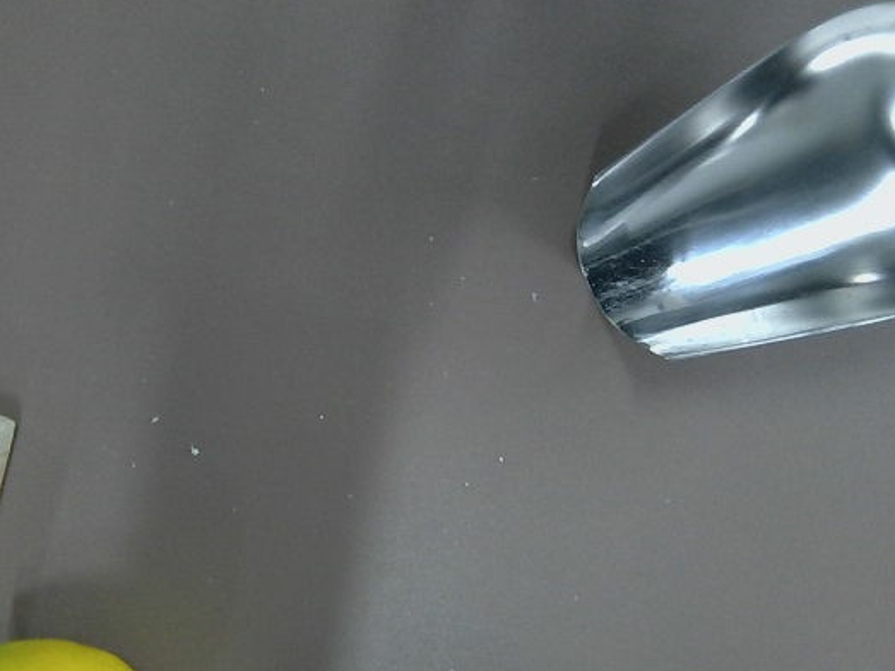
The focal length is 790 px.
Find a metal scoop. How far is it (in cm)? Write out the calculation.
Position in the image: (812, 202)
Opposite edges: (767, 57), (820, 331)
Span in pixels = √((820 − 767)² + (331 − 57)²) = 279 px
Real span ≈ 9.2 cm
Depth = focal length × real span / span in pixels = 790 × 9.2 / 279 = 26.1 cm
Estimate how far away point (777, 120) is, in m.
0.260
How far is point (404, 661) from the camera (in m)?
0.308
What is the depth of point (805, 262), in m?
0.265
